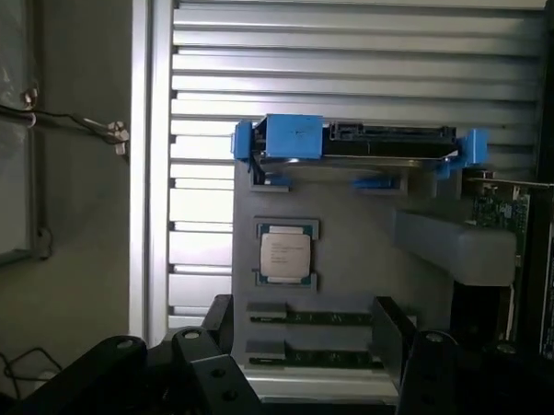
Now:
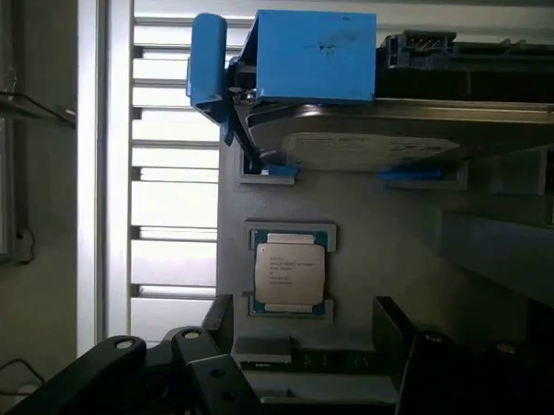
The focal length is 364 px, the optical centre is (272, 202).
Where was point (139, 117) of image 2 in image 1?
[174, 141]
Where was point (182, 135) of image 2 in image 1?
[207, 155]
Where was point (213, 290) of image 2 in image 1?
[229, 268]
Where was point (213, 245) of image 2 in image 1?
[230, 235]
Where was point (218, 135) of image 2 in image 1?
[233, 155]
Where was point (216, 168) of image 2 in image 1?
[232, 179]
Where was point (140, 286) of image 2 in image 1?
[175, 266]
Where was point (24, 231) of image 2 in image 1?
[43, 230]
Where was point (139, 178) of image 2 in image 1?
[174, 186]
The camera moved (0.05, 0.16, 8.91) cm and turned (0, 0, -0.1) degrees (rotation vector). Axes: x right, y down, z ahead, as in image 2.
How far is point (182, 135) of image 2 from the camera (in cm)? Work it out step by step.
Match in image 1: (207, 155)
Lens distortion: small
Corrected for the turn = (207, 155) rotated by (0, 0, 0.1) degrees = (207, 155)
Shift in x = 207 - 182 = 25 px
Pixels from centre = 207 - 272 = -65 px
Depth = (focal length * move right - pixels from centre * move ahead) / shift = (364 * 0.05 - (-65) * 8.91) / 25 = (18.2 - (-579.15)) / 25 = 597.35 / 25 = 23.9 cm
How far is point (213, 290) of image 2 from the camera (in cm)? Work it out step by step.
Match in image 1: (229, 268)
Lens distortion: small
Corrected for the turn = (229, 268) rotated by (0, 0, 0.1) degrees = (229, 268)
Shift in y = 268 - 290 = -22 px
Pixels from centre = 268 - 202 = 66 px
Depth = (focal length * move down - pixels from centre * move ahead) / shift = (364 * 0.16 - 66 * 8.91) / (-22) = (58.24 - 588.06) / (-22) = -529.82 / (-22) = 24.1 cm
